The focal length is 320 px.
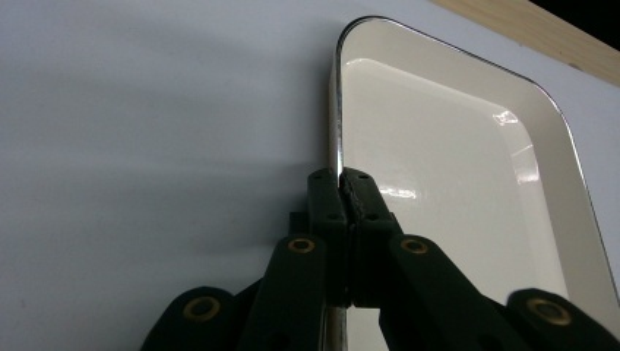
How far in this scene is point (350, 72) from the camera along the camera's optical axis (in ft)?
0.48

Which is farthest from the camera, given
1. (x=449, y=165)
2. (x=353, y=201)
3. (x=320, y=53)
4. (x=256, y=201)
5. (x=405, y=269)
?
(x=449, y=165)

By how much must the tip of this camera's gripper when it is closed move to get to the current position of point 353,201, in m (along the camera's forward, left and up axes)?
(-0.026, -0.002, 0.001)

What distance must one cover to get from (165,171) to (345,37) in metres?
0.09

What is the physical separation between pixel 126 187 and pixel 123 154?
0.01 m

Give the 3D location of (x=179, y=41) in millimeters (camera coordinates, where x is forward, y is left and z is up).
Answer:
(112, 46, 47)

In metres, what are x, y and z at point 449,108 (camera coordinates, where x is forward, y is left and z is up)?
(0.175, -0.077, 0.037)

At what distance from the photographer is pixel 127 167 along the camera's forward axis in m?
0.09

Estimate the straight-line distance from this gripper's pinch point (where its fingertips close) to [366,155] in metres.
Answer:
0.03

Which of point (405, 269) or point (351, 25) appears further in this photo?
point (351, 25)

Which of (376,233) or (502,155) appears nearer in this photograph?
(376,233)

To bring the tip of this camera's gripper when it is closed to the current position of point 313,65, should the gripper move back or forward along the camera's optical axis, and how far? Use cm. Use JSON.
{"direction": "forward", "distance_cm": 2.3}

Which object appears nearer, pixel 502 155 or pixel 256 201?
pixel 256 201

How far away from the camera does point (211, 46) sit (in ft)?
0.38

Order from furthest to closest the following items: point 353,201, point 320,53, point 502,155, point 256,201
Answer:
1. point 502,155
2. point 320,53
3. point 256,201
4. point 353,201

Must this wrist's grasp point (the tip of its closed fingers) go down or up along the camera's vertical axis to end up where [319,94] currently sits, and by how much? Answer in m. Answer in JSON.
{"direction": "up", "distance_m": 0.042}

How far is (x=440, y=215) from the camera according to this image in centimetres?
14.8

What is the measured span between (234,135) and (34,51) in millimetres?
61

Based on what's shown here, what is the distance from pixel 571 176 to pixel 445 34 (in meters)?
0.11

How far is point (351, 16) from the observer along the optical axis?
15.4 centimetres

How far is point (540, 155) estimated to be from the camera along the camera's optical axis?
0.636 feet

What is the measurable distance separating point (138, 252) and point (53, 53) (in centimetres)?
6.4

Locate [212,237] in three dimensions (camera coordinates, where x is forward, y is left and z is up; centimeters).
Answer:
(10.0, 3.1, -1.9)

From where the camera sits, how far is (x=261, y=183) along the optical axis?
112mm

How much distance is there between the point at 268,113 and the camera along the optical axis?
12.0 centimetres

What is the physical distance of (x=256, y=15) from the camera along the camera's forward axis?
0.13 metres

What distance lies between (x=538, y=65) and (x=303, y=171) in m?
0.22
